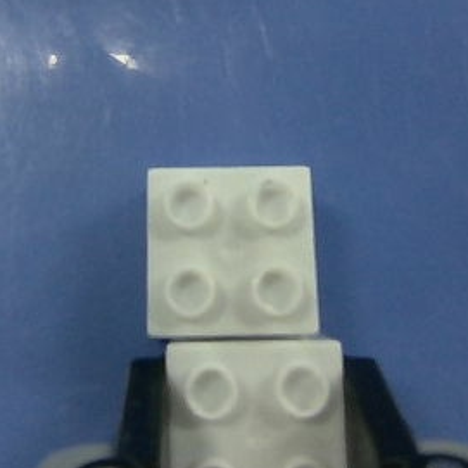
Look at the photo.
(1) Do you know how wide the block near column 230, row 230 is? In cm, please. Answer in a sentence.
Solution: To grasp the block near column 230, row 230, the gripper must open about 3.1 cm.
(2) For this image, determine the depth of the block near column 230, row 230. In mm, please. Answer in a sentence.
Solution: The distance from the camera to the block near column 230, row 230 is 153 mm.
